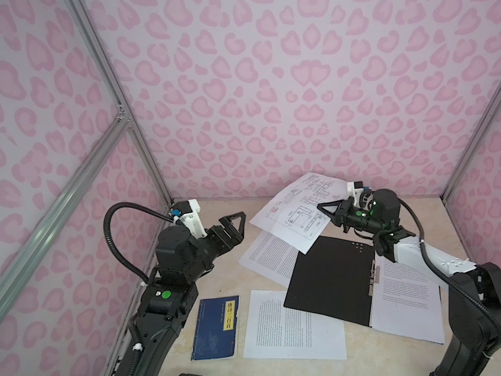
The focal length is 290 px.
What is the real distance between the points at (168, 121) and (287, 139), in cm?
41.7
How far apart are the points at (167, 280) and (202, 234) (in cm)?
12.4
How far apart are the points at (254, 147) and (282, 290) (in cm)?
53.0
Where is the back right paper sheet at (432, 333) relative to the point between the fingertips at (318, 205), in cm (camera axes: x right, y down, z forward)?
34.4, 38.1, 2.2
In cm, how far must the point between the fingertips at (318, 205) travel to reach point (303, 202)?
5.3
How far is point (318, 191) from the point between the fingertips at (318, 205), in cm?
7.6
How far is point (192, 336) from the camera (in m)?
0.868
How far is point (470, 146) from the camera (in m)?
1.057
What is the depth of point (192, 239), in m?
0.542
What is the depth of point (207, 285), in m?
0.990
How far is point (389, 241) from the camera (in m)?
0.692
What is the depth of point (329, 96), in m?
0.944
